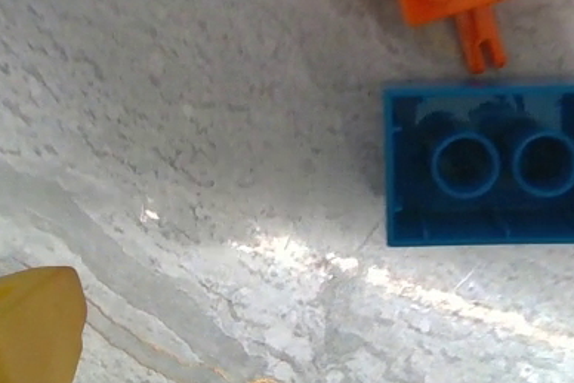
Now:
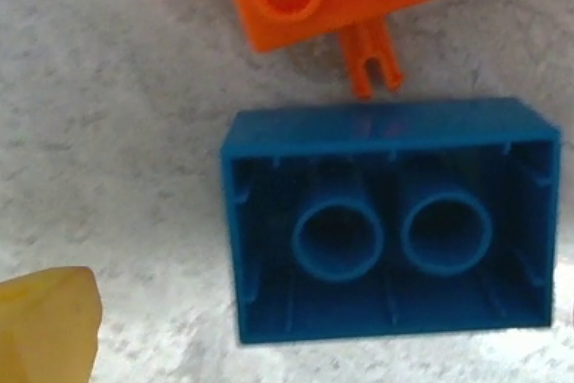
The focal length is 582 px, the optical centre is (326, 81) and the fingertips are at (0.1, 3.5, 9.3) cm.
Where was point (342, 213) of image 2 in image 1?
[469, 146]
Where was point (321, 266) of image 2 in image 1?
[452, 188]
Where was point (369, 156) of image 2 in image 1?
[489, 103]
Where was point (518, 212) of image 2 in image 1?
out of view
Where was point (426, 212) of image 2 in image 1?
[532, 145]
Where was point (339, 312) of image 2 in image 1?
[463, 230]
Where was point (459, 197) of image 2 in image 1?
[556, 135]
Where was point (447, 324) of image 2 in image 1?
[547, 238]
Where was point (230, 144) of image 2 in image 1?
[389, 87]
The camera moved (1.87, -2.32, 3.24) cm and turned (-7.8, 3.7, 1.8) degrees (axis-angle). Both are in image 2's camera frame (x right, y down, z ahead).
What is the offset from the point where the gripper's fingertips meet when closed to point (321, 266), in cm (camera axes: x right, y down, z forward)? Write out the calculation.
Same point in image 1: (452, 188)
Lens distortion: small
Without the rotation = (452, 188) rotated by (7.8, -3.7, -1.8) degrees = (413, 104)
Shift in y = 104 - 266 = -162 px
Pixels from centre = 104 - 81 = 23 px
Depth = (focal length · move down - pixels from centre · move ahead) / shift = (582 · (-2.32) - 23 · 3.24) / (-162) = (-1350.24 - 74.52) / (-162) = -1424.76 / (-162) = 8.8 cm
Right of the camera = (x - centre x) · depth / focal length = (321 - 326) · 8.8 / 582 = -0.1 cm
Down from the camera = (y - centre y) · depth / focal length = (266 - 81) · 8.8 / 582 = 2.8 cm
From the fingertips = (right, down, depth) - fingertips = (-0.1, 2.8, 8.8) - (0.1, 3.5, 9.3) = (-0.2, -0.7, -0.5) cm
Would the fingertips close on that exact spot? yes
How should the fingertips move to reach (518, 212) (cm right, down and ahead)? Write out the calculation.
Same point in image 1: out of view, so can't triangulate
Estimated depth ≈ 9.1 cm
Right of the camera = (x - centre x) · depth / focal length = (518 - 326) · 9.1 / 582 = 3.0 cm
Down from the camera = (y - centre y) · depth / focal length = (212 - 81) · 9.1 / 582 = 2.0 cm
From the fingertips = (right, down, depth) - fingertips = (3.0, 2.0, 9.1) - (0.1, 3.5, 9.3) = (2.9, -1.5, -0.2) cm
Would the fingertips close on that exact spot? maybe
